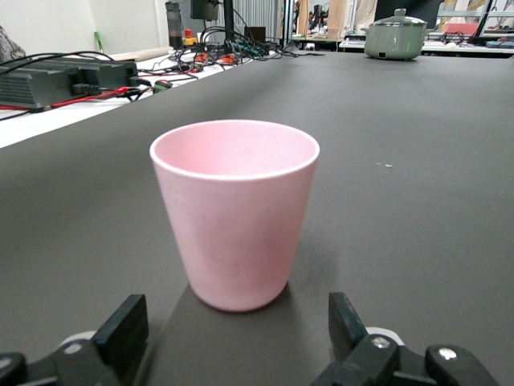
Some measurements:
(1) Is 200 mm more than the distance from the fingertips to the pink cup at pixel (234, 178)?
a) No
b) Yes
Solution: b) Yes
